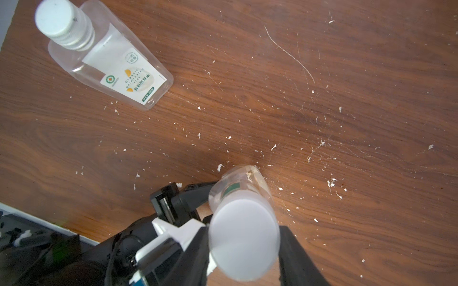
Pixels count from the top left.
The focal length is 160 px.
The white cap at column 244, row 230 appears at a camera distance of 3.3 inches.
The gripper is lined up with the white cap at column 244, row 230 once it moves 0.1 inches to the right and 0.5 inches up.
